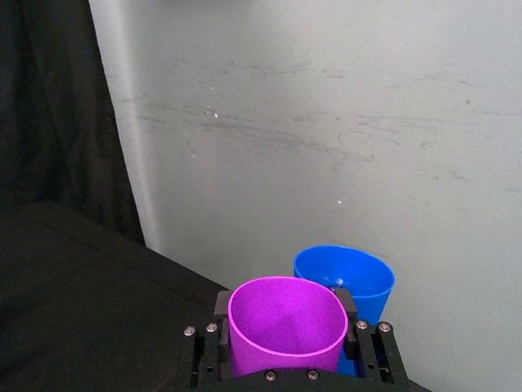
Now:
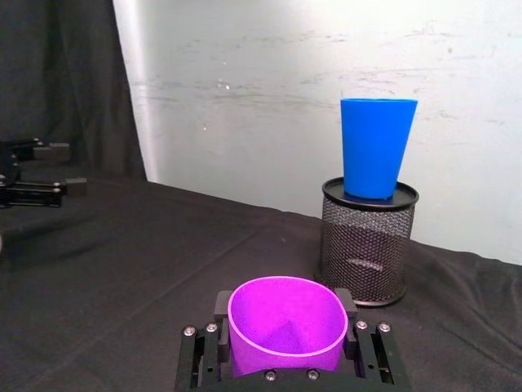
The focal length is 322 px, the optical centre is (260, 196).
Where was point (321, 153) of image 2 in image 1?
[315, 199]
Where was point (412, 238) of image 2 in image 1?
[412, 302]
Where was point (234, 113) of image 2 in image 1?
[223, 143]
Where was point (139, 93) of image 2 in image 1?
[127, 111]
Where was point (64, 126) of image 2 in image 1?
[42, 155]
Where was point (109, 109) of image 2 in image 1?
[93, 132]
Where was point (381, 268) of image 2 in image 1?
out of view
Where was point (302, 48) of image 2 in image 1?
[295, 81]
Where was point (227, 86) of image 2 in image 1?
[215, 115]
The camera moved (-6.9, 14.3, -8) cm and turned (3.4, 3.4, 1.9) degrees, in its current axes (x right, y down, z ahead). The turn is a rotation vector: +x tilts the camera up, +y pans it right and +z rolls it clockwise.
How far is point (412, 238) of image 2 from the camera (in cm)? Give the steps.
Same point in image 1: (412, 302)
Lens distortion: small
Corrected for the turn = (412, 302) rotated by (-3.4, -3.4, -1.9) degrees = (396, 316)
Parallax in y = 316 - 238 = 78 px
Pixels from centre = 316 - 196 = 120 px
Depth = (focal length × move down - pixels from centre × move ahead) / parallax = (322 × 14.3 - 120 × (-8)) / 78 = (4604.6 - (-960)) / 78 = 5564.6 / 78 = 71.3 cm
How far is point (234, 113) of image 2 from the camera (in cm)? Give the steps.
Same point in image 1: (223, 143)
Lens distortion: small
Corrected for the turn = (223, 143) rotated by (-3.4, -3.4, -1.9) degrees = (202, 164)
Parallax in y = 164 - 113 = 51 px
Pixels from centre = 164 - 196 = -32 px
Depth = (focal length × move down - pixels from centre × move ahead) / parallax = (322 × 14.3 - (-32) × (-8)) / 51 = (4604.6 - 256) / 51 = 4348.6 / 51 = 85.3 cm
